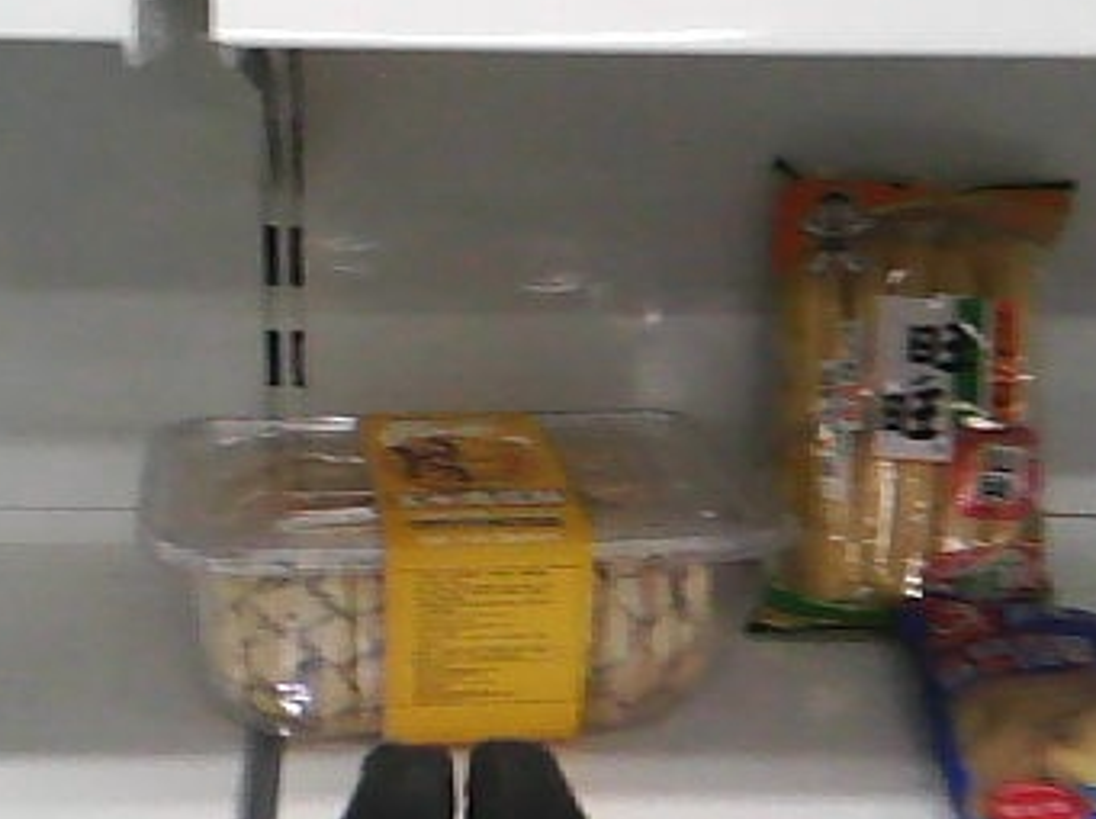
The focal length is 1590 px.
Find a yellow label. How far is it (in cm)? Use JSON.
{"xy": [486, 528], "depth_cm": 54.2}
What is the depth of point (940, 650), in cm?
61.5
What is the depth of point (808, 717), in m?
0.609
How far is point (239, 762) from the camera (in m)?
0.570
